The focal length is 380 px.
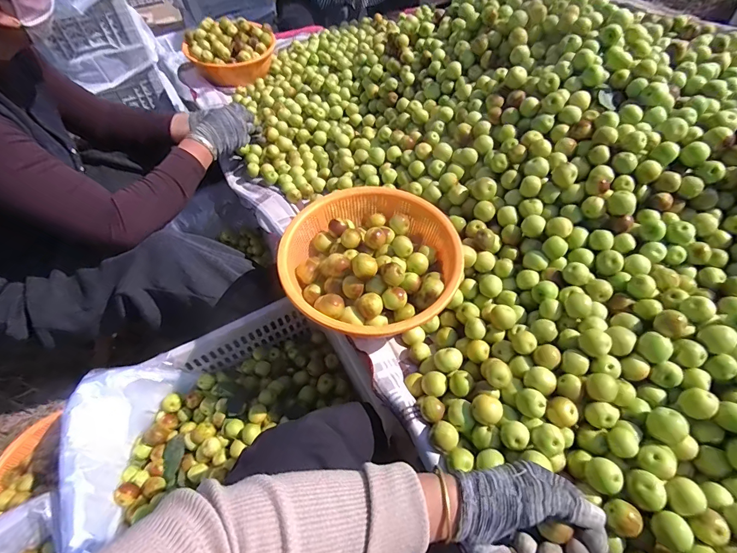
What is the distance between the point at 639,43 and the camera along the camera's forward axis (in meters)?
0.682

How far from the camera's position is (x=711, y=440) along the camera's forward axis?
44.4 centimetres

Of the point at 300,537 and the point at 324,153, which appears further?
the point at 324,153

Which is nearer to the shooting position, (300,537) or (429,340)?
(300,537)

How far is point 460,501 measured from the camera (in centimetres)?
31.4

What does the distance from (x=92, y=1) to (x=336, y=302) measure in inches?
48.89

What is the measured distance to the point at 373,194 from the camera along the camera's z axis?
632mm

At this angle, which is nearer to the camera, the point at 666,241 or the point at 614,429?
the point at 614,429

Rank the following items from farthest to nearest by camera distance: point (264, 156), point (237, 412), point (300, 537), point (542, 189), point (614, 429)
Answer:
1. point (264, 156)
2. point (237, 412)
3. point (542, 189)
4. point (614, 429)
5. point (300, 537)

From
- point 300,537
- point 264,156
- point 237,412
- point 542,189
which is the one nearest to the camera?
point 300,537

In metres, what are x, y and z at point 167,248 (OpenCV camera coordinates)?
(-0.356, -0.049, 0.674)

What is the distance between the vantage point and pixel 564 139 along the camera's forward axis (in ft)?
2.114

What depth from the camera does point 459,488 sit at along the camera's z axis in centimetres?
32.0

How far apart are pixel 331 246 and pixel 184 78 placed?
97.2 cm

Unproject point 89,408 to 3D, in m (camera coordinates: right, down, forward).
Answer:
(-0.488, 0.231, 0.665)

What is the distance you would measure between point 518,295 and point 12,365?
1335 millimetres

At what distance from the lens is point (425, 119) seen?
830 mm

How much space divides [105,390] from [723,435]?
35.87 inches

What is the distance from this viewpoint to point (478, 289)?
599mm

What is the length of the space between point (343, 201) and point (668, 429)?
51.9 centimetres

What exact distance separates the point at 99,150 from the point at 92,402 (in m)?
0.585

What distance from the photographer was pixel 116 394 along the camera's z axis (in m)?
0.685

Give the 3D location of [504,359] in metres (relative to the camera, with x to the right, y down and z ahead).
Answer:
(0.184, 0.112, 0.516)
